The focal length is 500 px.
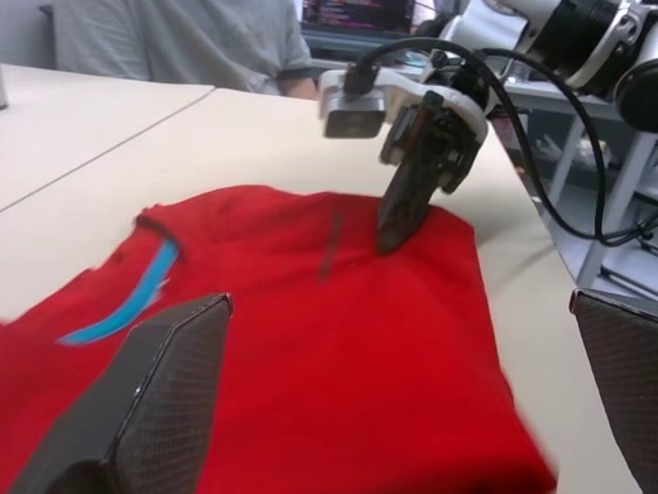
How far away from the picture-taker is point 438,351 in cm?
19.8

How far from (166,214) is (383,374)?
0.193m

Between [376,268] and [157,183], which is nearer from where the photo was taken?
[376,268]

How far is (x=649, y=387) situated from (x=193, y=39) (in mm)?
940

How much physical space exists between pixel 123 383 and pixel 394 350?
148 millimetres

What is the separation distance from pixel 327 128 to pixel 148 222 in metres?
0.126

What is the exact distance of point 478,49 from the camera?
1.057 ft

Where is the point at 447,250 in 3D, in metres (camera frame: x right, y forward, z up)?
(0.071, 0.295, -0.002)

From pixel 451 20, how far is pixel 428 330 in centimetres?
23.8

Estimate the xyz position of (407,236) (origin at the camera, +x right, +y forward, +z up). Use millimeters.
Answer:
(48, 304, 6)

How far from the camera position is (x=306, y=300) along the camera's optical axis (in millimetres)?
244

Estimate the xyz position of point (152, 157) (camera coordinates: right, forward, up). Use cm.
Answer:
(-15.9, 45.6, 8.0)

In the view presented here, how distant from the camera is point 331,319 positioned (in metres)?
0.227

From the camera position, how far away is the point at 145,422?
6.3cm

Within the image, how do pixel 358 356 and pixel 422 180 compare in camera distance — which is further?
pixel 422 180

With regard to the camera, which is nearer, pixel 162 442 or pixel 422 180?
pixel 162 442

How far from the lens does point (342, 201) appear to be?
0.337 m

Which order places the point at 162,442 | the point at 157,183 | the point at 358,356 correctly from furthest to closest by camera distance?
the point at 157,183, the point at 358,356, the point at 162,442

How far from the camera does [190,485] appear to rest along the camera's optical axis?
0.074 m

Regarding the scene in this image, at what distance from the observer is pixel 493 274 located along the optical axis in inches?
12.01

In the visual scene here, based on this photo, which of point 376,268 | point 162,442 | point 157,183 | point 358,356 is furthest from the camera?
point 157,183

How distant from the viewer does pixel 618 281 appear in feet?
5.884
